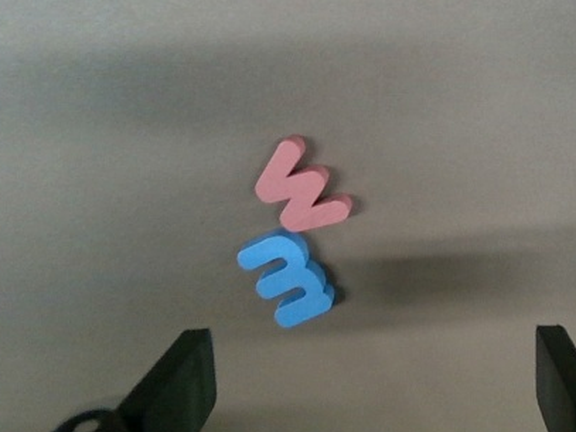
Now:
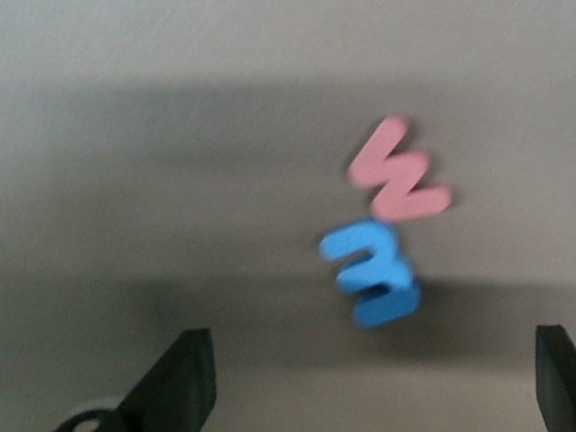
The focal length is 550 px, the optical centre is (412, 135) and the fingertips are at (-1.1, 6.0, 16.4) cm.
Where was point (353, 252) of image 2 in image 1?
[268, 262]
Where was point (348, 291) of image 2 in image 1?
[268, 296]
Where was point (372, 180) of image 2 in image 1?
[277, 196]
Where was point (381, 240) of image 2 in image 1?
[292, 248]
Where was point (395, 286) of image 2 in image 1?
[310, 289]
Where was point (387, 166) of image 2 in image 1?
[289, 183]
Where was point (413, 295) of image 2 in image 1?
[328, 295]
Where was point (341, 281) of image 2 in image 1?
[261, 288]
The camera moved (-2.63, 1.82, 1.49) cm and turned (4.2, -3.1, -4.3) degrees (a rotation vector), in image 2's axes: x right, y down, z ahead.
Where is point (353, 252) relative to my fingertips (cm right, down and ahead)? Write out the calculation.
Same point in image 1: (268, 262)
Lens distortion: small
With the camera's turn undone = (268, 262) rotated by (-4.2, 3.1, 4.3) degrees = (286, 293)
Disparity in x = 286 - 353 = -67 px
Pixels from centre = 286 - 412 = -126 px
Depth = (focal length * move right - pixels from centre * move ahead) / disparity = (550 * (-2.63) - (-126) * 1.49) / (-67) = (-1446.5 - (-187.74)) / (-67) = -1258.76 / (-67) = 18.8 cm
Right of the camera = (x - centre x) * depth / focal length = (353 - 412) * 18.8 / 550 = -2.0 cm
Down from the camera = (y - centre y) * depth / focal length = (252 - 135) * 18.8 / 550 = 4.0 cm
Offset = (right, down, depth) - fingertips = (-2.0, 4.0, 18.8) - (-1.1, 6.0, 16.4) = (-0.9, -2.0, 2.4) cm
Would the fingertips close on that exact spot? no
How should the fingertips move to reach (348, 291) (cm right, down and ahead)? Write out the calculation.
Same point in image 1: (268, 296)
Lens distortion: small
With the camera's turn undone = (268, 296) rotated by (-4.2, 3.1, 4.3) degrees = (283, 328)
Disparity in x = 283 - 348 = -65 px
Pixels from centre = 283 - 412 = -129 px
Depth = (focal length * move right - pixels from centre * move ahead) / disparity = (550 * (-2.63) - (-129) * 1.49) / (-65) = (-1446.5 - (-192.21)) / (-65) = -1254.29 / (-65) = 19.3 cm
Right of the camera = (x - centre x) * depth / focal length = (348 - 412) * 19.3 / 550 = -2.2 cm
Down from the camera = (y - centre y) * depth / focal length = (291 - 135) * 19.3 / 550 = 5.5 cm
Offset = (right, down, depth) - fingertips = (-2.2, 5.5, 19.3) - (-1.1, 6.0, 16.4) = (-1.1, -0.5, 2.9) cm
Would the fingertips close on that exact spot? no
